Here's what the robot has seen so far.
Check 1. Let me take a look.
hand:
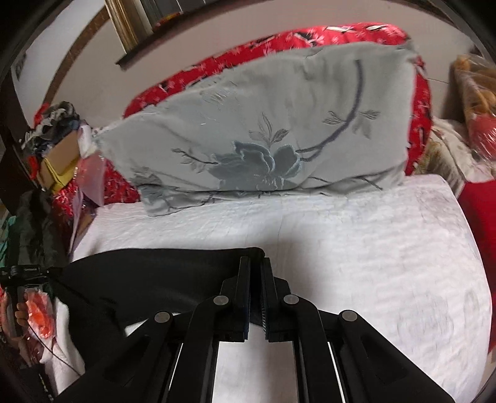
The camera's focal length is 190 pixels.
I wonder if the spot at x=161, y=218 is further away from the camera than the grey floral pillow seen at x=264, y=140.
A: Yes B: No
A
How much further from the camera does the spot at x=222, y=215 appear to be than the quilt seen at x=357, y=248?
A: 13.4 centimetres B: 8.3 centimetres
A
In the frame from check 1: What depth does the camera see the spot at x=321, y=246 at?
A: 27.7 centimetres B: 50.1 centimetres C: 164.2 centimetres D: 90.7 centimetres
A
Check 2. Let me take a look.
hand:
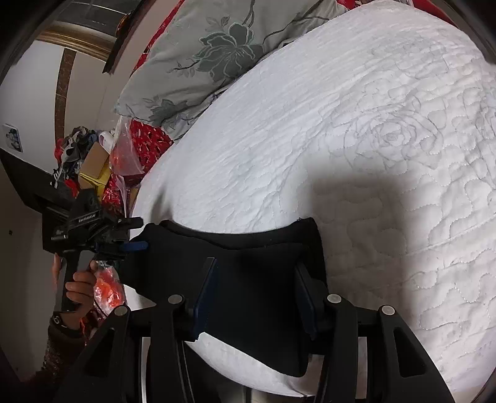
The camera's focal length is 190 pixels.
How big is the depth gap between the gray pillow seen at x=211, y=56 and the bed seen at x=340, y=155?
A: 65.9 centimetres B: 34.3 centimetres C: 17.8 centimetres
C
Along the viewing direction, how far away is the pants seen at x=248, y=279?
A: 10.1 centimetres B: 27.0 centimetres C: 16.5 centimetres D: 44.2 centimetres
C
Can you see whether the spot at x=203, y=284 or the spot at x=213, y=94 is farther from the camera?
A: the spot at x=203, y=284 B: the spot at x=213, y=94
B
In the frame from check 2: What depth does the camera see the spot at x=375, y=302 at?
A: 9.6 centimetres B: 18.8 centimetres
A
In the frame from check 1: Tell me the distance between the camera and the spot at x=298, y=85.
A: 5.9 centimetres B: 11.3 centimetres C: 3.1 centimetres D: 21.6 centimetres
D
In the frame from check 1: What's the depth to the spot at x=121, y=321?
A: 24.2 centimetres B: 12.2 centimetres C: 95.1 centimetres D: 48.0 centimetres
A
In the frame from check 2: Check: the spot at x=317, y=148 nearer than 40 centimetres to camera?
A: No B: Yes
B
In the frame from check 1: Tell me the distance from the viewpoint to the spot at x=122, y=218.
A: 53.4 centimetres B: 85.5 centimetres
A
